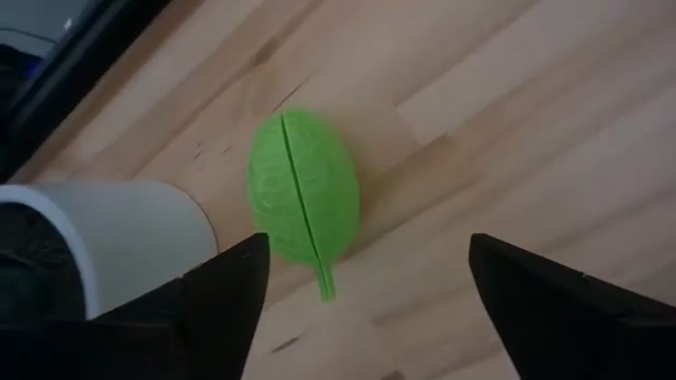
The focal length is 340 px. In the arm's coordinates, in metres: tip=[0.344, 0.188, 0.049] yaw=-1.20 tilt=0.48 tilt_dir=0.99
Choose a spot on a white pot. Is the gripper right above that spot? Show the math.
White pot: at (116, 243)
Going straight down, the gripper lands at: (396, 236)
Error right in the image ≈ -0.110 m
Error up in the image ≈ 0.000 m
Image right, in the arm's axes = (cos(yaw), sin(yaw)) = (cos(-1.20), sin(-1.20)) = (0.362, -0.932)
Image up, in the arm's axes = (-sin(yaw), cos(yaw)) = (0.932, 0.362)
Move = error right · image right + error up · image up = -0.110 · (0.362, -0.932) + 0.000 · (0.932, 0.362) = (-0.040, 0.103) m
Target = tip + move = (0.344, 0.188) + (-0.040, 0.103) = (0.304, 0.291) m
Distance to move = √((-0.040)² + 0.103²) = 0.110 m
Lined up (within 0.02 m)? 0.110 ≥ 0.02, so no
